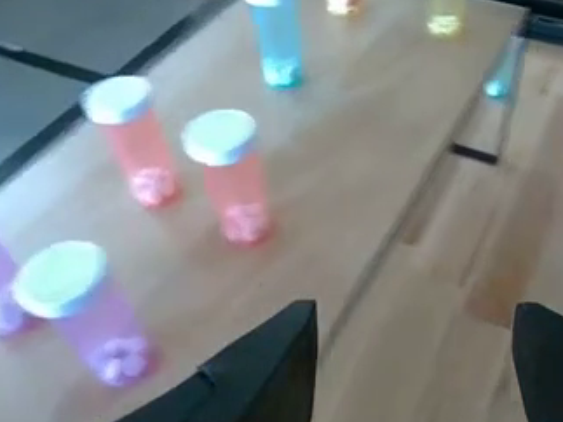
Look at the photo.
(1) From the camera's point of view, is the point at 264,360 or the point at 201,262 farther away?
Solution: the point at 201,262
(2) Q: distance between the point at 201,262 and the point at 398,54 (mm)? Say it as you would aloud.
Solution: one hundred ninety millimetres
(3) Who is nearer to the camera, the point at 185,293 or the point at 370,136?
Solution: the point at 185,293
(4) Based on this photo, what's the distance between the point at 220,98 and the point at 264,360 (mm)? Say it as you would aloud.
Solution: two hundred eighty-eight millimetres
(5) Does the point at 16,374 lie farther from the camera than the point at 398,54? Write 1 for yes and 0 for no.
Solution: 0
